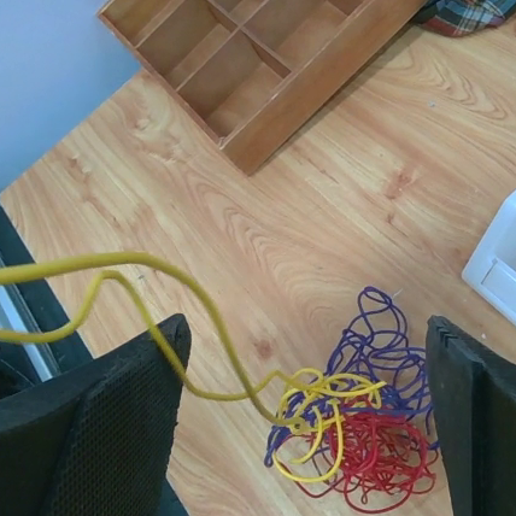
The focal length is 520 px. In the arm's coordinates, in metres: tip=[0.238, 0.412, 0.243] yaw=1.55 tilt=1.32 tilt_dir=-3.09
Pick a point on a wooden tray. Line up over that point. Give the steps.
Wooden tray: pixel (253, 42)
Where the gripper would land: (403, 429)
Offset right in the image ≈ -0.109 m
Offset up in the image ≈ 0.326 m
Image right, in the arm's axes = (cos(yaw), sin(yaw)) = (cos(1.55), sin(1.55)) = (0.021, 1.000)
Image up, in the arm's axes = (-sin(yaw), cos(yaw)) = (-1.000, 0.021)
Move = offset right · image right + offset up · image up = -0.109 · (0.021, 1.000) + 0.326 · (-1.000, 0.021) = (-0.328, -0.102) m
Target = tip + move = (0.238, 0.412) + (-0.328, -0.102) = (-0.090, 0.310) m
Length of the move = √((-0.328)² + (-0.102)²) = 0.343 m
Already lined up (within 0.02 m)? 0.343 ≥ 0.02, so no
